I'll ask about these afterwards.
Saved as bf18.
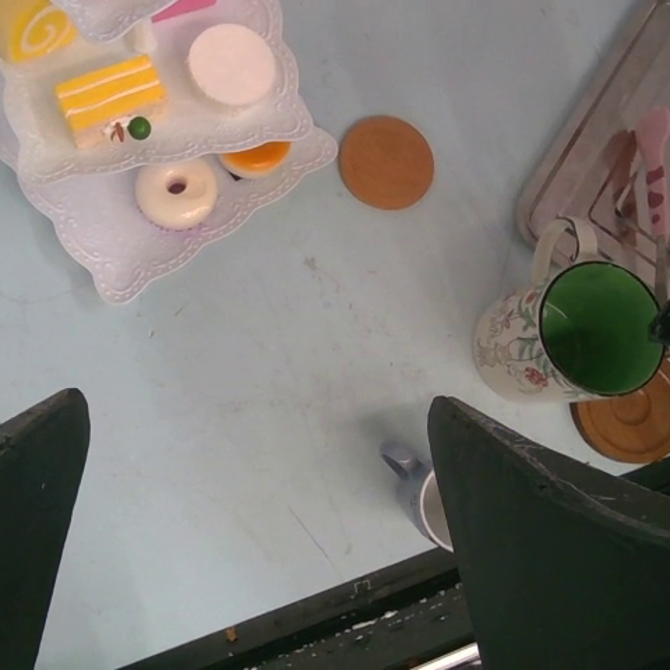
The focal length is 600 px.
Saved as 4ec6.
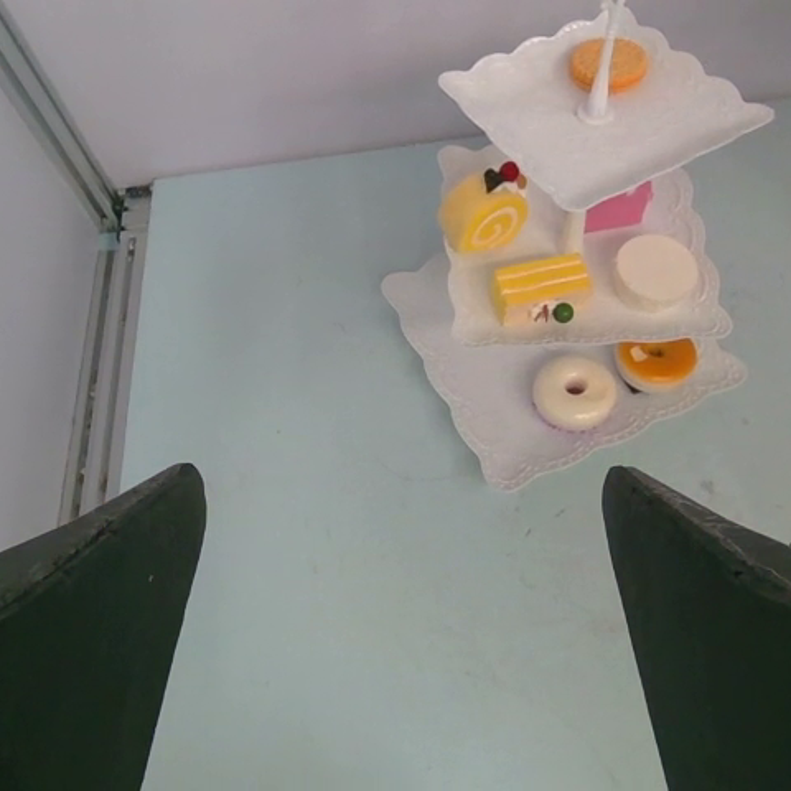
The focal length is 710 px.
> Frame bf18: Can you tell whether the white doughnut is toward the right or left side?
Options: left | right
left
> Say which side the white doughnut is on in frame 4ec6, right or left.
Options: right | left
right
